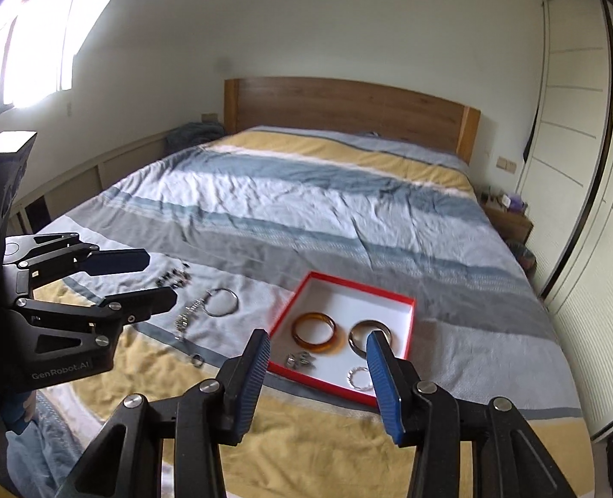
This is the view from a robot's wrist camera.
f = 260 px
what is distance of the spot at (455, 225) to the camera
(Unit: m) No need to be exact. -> 0.86 m
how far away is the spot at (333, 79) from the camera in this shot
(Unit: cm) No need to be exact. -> 156 cm
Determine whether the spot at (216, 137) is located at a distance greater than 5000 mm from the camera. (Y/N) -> N
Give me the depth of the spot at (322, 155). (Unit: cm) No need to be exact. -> 139 cm
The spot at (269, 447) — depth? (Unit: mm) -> 263 mm
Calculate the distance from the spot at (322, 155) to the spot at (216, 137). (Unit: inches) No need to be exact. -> 40 in
